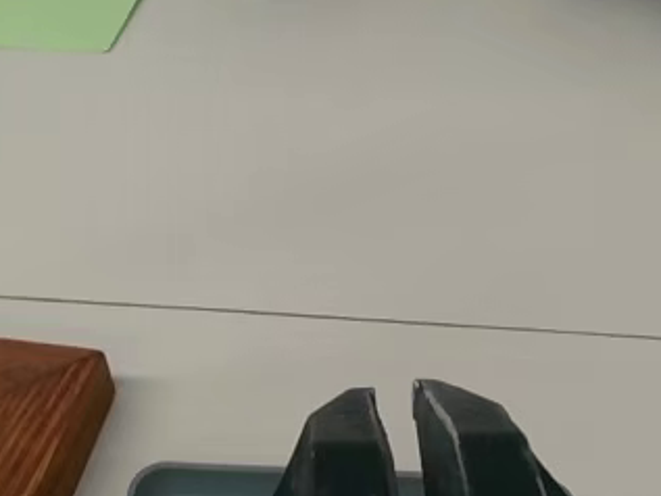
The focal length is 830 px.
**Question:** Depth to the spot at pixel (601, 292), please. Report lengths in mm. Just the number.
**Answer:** 231

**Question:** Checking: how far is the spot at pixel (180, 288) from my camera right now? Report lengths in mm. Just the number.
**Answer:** 225

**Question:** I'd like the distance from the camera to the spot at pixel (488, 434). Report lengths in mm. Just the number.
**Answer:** 79

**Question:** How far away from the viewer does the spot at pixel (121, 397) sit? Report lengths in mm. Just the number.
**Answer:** 195

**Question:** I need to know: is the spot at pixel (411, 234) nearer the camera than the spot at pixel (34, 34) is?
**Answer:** yes

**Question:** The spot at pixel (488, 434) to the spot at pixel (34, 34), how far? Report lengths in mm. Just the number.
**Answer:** 316

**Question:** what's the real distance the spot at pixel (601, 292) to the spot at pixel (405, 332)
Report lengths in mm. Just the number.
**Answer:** 59

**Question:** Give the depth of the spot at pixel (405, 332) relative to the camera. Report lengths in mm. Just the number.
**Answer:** 215

